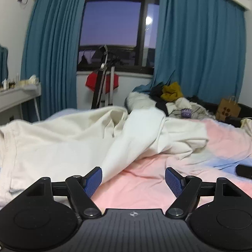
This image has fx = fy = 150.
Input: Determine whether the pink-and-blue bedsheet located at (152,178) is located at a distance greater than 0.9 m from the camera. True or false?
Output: False.
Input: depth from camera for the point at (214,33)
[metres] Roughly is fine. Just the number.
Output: 1.5
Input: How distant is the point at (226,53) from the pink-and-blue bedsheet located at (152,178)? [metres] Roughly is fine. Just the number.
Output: 2.2
